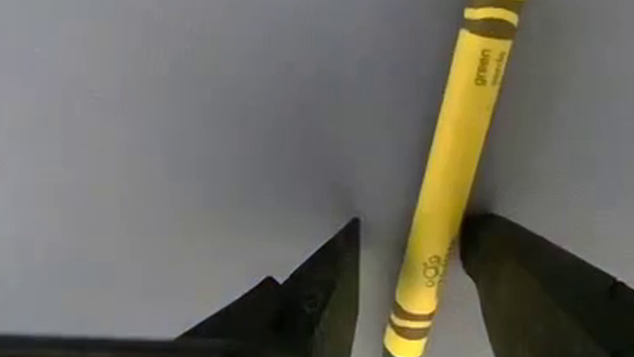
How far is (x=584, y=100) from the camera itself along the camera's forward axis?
0.274 ft

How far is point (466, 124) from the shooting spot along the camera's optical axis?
84 mm

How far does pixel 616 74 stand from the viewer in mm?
81

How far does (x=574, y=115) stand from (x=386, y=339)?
0.056 meters

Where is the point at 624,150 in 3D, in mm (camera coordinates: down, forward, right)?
(-5, 86, 52)

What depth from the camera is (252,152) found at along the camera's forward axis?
3.80 inches

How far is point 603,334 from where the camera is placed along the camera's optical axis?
61mm

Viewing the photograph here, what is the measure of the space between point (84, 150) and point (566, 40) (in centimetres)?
8.5

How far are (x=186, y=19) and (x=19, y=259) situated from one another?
64 millimetres

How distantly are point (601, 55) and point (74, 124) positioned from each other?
0.090m

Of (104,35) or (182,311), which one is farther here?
(182,311)

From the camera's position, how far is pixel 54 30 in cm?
9.2

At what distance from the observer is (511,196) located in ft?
0.305

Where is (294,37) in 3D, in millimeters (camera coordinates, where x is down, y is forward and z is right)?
(-23, 86, -3)

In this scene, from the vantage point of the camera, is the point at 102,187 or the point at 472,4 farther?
the point at 102,187

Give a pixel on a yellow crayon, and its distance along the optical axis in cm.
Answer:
(452,162), 8.7 cm

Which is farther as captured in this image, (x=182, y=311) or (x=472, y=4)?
(x=182, y=311)

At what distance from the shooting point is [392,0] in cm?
8.1
